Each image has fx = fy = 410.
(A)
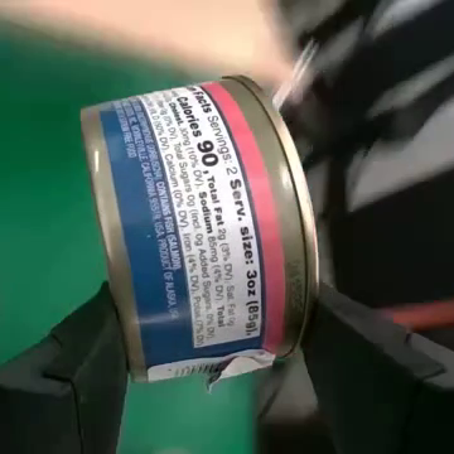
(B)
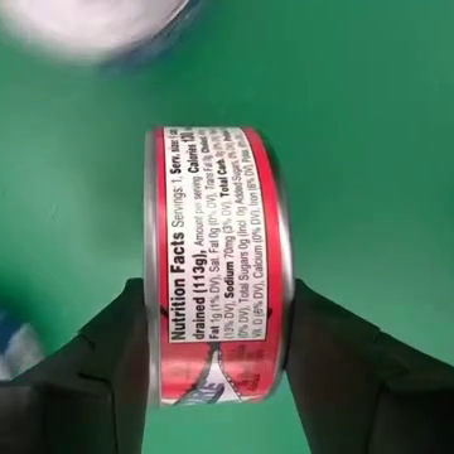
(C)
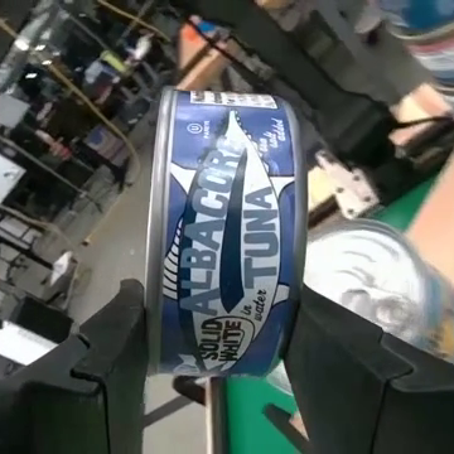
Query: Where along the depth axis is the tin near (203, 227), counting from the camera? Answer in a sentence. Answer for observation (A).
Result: In camera coordinates, the tin near (203, 227) has a depth of 82 millimetres.
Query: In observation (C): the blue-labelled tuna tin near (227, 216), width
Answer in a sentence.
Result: The physical width of the blue-labelled tuna tin near (227, 216) comes out to 33 millimetres.
